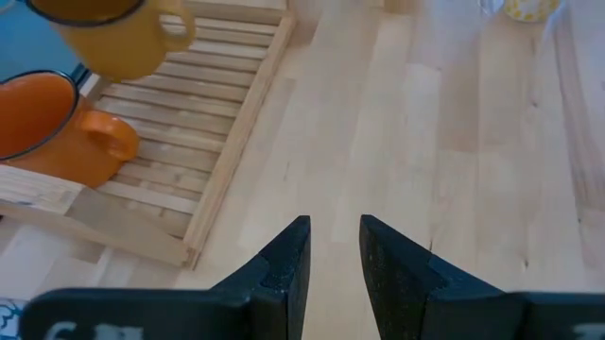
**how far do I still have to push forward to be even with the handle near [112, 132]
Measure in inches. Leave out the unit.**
8.0

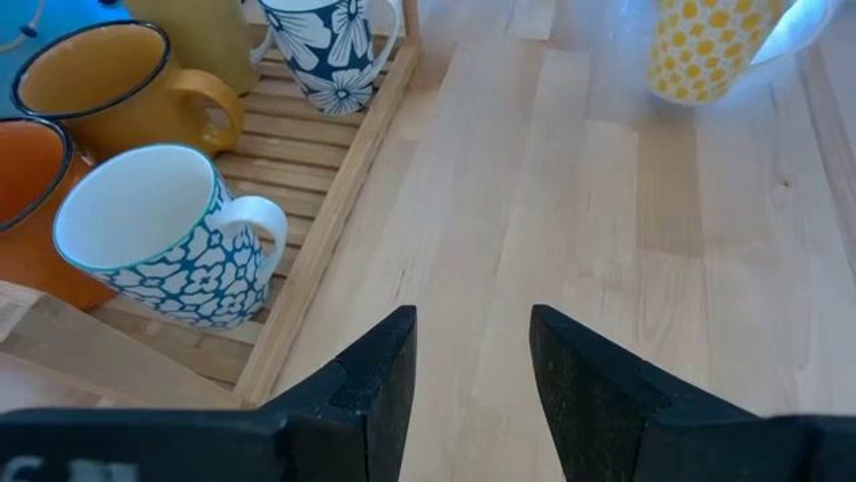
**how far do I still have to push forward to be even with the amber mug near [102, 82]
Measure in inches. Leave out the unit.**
10.7

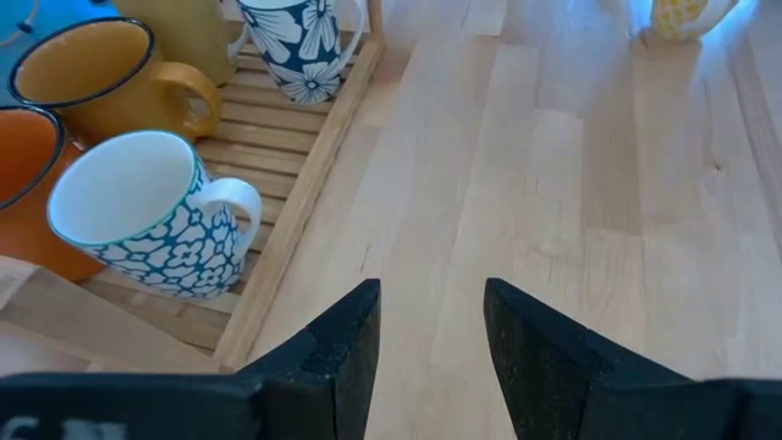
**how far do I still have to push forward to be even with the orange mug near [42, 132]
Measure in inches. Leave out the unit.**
7.3

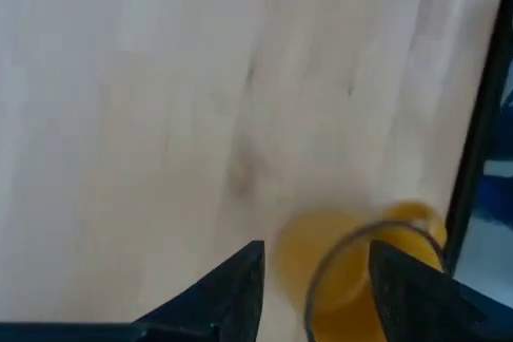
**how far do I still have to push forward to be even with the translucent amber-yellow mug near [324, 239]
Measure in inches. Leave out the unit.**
6.4

